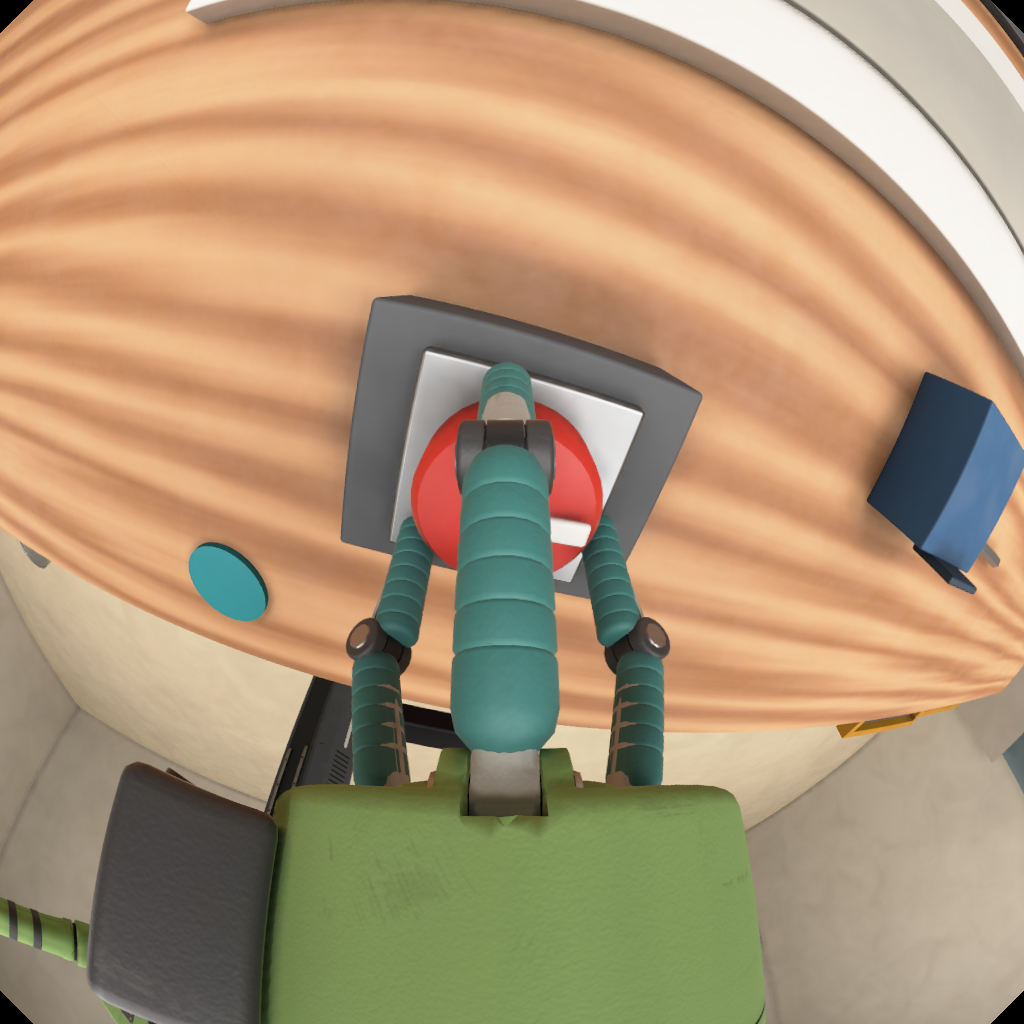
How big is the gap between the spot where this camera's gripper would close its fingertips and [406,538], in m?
0.036

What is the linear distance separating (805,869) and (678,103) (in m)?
4.927

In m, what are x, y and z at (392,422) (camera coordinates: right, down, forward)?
(-0.042, -0.032, 0.143)

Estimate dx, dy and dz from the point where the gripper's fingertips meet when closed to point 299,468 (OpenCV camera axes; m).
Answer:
(-0.112, -0.021, 0.072)

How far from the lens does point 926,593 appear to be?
265mm

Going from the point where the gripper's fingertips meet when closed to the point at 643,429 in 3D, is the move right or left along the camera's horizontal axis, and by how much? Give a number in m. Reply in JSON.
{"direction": "right", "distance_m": 0.048}

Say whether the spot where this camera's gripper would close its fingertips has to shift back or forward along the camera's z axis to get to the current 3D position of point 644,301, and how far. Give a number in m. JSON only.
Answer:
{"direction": "forward", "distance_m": 0.032}

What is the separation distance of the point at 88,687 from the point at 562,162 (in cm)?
434.5

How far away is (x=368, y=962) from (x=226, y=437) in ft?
0.787

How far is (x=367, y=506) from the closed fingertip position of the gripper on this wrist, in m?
0.061

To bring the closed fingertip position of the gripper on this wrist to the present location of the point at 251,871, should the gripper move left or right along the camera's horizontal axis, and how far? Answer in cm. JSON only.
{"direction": "left", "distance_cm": 2.9}

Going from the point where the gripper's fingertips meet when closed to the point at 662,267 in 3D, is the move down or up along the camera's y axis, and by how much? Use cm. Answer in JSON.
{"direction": "up", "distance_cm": 10.6}

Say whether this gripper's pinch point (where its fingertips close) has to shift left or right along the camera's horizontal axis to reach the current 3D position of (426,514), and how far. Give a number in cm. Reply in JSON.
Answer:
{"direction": "left", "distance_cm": 2.4}

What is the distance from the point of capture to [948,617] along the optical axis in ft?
0.951

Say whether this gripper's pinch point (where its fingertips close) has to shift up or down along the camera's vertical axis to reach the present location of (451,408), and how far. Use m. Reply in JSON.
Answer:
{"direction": "up", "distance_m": 0.032}

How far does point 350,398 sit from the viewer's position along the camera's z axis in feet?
0.614

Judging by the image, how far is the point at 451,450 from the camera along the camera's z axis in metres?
0.116

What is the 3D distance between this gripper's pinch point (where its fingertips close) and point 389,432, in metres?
0.051

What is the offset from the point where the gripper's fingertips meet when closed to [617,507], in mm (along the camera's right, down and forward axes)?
(42, 0, 27)

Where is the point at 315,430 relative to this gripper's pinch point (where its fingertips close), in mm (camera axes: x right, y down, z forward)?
(-98, -39, 62)
